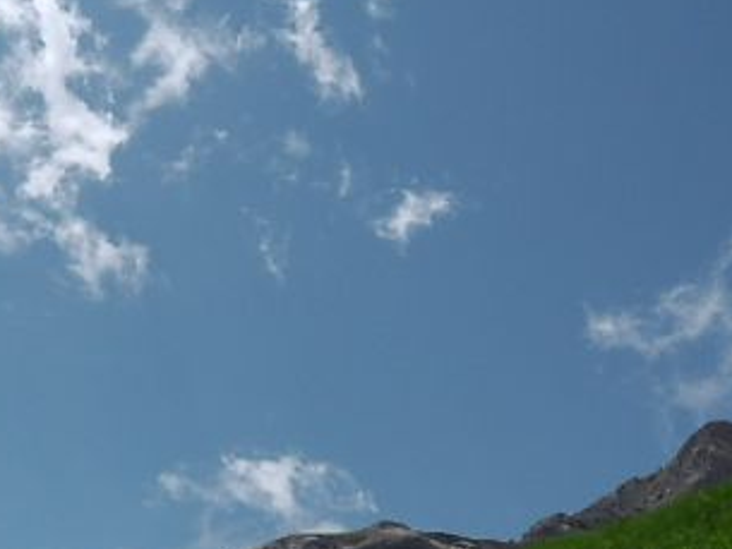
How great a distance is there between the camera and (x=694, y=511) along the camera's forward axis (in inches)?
1363

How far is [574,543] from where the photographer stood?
3856cm

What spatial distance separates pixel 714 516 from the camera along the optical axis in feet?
110

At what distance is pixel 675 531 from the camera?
110 ft
